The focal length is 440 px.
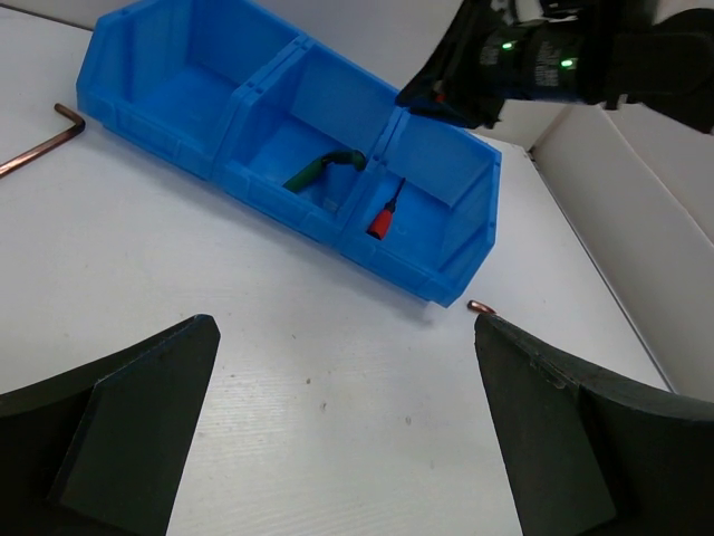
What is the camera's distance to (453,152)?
2.013ft

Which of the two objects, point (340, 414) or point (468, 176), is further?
point (468, 176)

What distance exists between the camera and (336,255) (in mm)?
520

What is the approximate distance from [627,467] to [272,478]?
0.34 meters

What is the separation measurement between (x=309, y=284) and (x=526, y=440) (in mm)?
386

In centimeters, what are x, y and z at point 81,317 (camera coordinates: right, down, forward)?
(-23.1, 3.6, 35.9)

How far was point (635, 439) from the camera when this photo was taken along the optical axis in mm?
64

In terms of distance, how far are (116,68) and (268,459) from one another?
42.4 centimetres

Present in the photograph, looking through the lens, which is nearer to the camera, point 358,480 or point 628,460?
point 628,460

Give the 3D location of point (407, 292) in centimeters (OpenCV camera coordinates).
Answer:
(5.8, 2.1, 53.5)

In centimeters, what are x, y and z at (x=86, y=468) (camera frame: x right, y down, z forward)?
(-5.1, 3.6, 8.0)

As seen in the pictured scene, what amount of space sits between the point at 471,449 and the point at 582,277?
419 mm

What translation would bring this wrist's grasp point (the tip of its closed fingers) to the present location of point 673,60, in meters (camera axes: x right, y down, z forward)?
(0.189, -0.141, 0.103)

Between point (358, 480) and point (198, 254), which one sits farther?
point (198, 254)

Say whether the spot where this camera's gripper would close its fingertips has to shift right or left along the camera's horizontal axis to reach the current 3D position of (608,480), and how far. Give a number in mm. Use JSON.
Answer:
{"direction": "right", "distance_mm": 47}

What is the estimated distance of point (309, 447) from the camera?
0.38 metres

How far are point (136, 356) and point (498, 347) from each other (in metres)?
0.10

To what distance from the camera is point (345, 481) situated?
1.225ft

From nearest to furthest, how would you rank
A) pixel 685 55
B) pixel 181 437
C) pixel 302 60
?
pixel 181 437 < pixel 685 55 < pixel 302 60

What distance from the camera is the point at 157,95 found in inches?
21.26

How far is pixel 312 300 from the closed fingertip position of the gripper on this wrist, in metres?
0.32

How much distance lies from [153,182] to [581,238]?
717mm

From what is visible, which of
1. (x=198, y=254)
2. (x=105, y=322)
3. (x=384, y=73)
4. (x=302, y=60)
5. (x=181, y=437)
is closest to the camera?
(x=181, y=437)

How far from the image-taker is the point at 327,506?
1.168 feet

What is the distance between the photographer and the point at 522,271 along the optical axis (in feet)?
2.17

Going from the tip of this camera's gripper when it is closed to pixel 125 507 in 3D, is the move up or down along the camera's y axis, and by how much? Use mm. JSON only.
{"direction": "down", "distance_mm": 34}

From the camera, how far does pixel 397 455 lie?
408 millimetres
